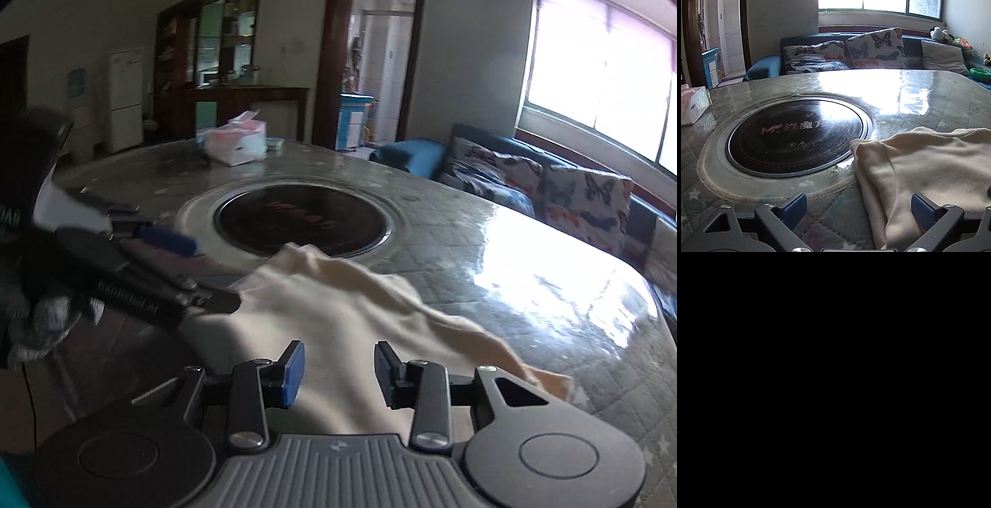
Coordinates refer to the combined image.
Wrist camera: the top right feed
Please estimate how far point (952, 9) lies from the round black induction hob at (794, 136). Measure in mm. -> about 3323 millimeters
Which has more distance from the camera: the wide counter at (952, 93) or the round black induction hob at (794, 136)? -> the wide counter
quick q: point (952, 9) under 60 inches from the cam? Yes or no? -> no
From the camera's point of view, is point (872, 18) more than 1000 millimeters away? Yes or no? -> yes
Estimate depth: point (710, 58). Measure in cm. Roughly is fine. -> about 260 centimeters
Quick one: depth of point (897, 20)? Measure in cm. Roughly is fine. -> about 253 centimeters
